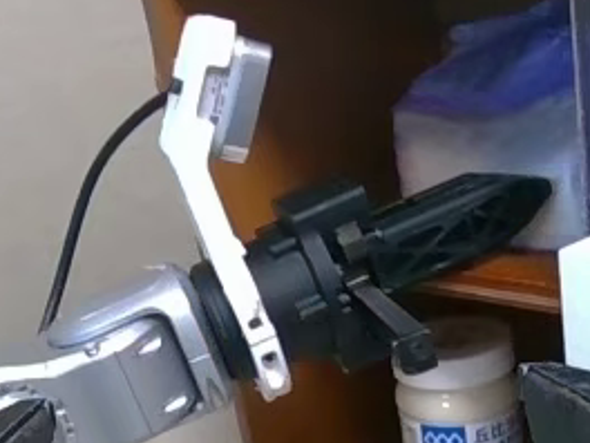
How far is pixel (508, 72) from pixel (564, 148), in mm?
About 40 mm, straight-line.

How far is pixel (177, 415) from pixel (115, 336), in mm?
About 38 mm, straight-line.

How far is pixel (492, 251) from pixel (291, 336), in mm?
About 90 mm, straight-line.

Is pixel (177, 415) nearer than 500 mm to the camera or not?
Yes.

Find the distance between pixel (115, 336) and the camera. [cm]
Around 29.9 cm.

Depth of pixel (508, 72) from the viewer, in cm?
Its depth is about 36.5 cm.

